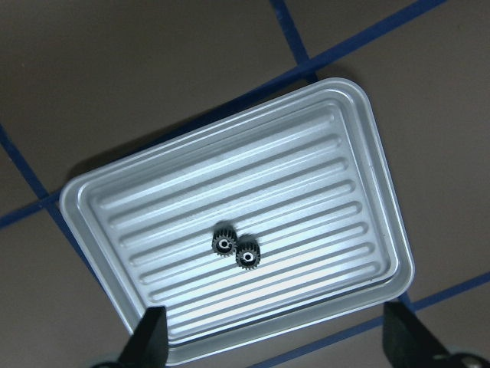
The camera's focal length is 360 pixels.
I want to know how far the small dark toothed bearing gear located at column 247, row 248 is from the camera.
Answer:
30.0 centimeters.
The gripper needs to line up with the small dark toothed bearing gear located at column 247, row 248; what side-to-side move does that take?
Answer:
Left 1.1 centimeters.
